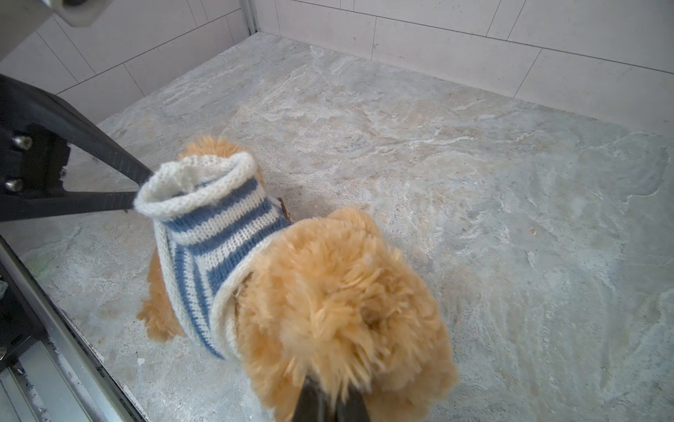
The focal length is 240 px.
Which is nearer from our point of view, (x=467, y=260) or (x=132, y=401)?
(x=132, y=401)

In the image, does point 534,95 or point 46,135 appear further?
point 534,95

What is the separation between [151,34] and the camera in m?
0.556

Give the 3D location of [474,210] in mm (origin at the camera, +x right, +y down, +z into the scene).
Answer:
(212, -22, 335)

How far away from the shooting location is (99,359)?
257 mm

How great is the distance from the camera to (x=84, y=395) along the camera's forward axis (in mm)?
240

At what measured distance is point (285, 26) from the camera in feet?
2.219

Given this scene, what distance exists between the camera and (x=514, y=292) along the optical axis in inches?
10.76

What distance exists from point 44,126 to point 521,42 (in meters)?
0.656

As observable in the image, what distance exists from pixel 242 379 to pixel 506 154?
19.03 inches

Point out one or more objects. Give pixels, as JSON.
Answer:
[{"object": "blue-and-white striped shirt", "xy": [218, 234]}]

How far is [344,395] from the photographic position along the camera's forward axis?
0.076m

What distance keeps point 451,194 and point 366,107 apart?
0.244 meters

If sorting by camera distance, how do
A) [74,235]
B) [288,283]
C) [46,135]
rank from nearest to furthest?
[288,283], [46,135], [74,235]

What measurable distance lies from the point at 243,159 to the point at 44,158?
117 mm

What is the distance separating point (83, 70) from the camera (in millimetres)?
492

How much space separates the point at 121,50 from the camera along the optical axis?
527 mm

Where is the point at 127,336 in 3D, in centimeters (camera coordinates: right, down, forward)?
(-22.2, 11.4, 26.7)
